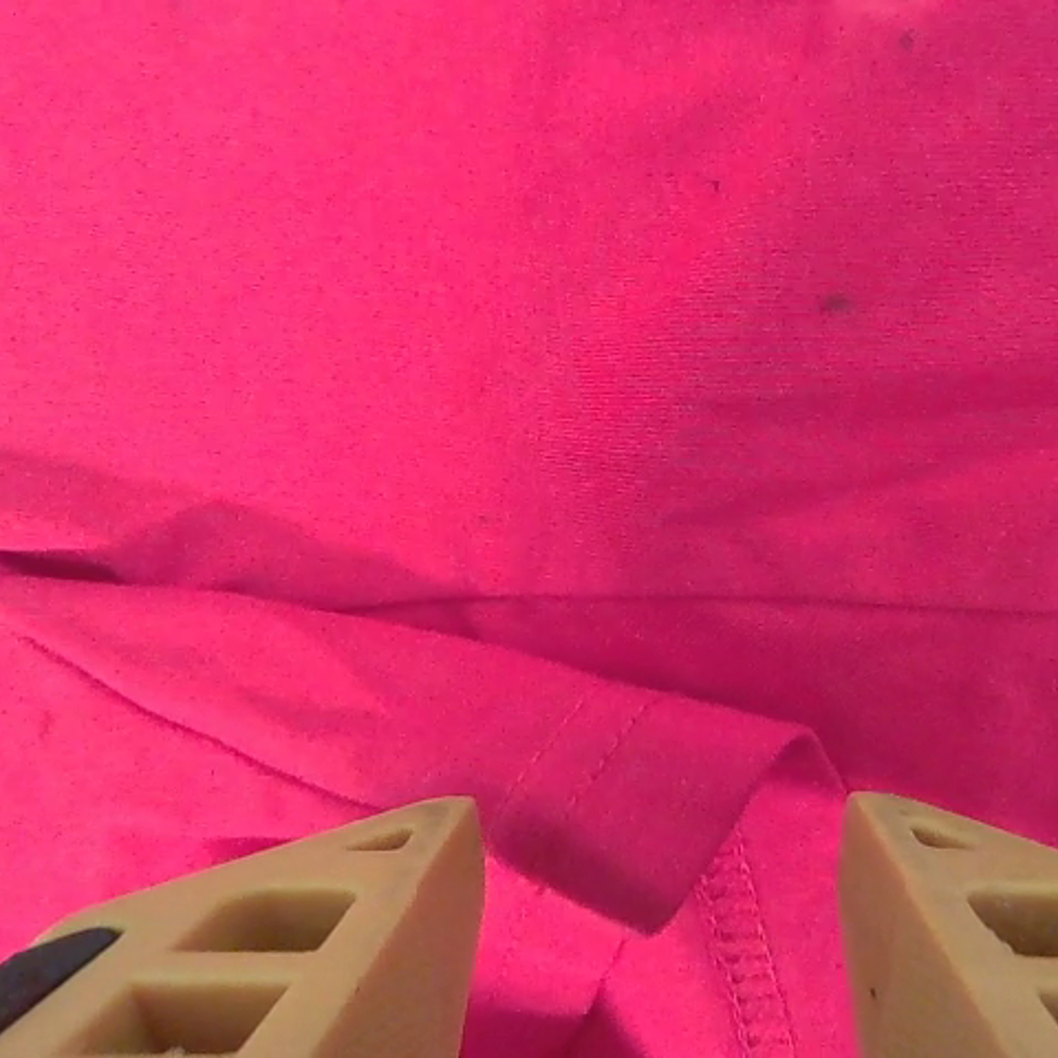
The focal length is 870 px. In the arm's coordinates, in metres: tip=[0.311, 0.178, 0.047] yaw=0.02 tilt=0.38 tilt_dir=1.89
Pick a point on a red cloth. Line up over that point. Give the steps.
Red cloth: at (649, 424)
Going straight down, the gripper lands at: (669, 812)
Gap right in the image ≈ -0.005 m
Gap up in the image ≈ 0.044 m
Image right, in the arm's axes = (cos(yaw), sin(yaw)) = (cos(0.02), sin(0.02)) = (1.000, 0.020)
Image up, in the arm's axes = (-sin(yaw), cos(yaw)) = (-0.020, 1.000)
Move = gap right × image right + gap up × image up = -0.005 × (1.000, 0.020) + 0.044 × (-0.020, 1.000) = (-0.006, 0.044) m
Target = tip + move = (0.311, 0.178) + (-0.006, 0.044) = (0.305, 0.222) m
Length of the move = √((-0.006)² + 0.044²) = 0.044 m
Lined up already (within 0.02 m)? 0.044 ≥ 0.02, so no
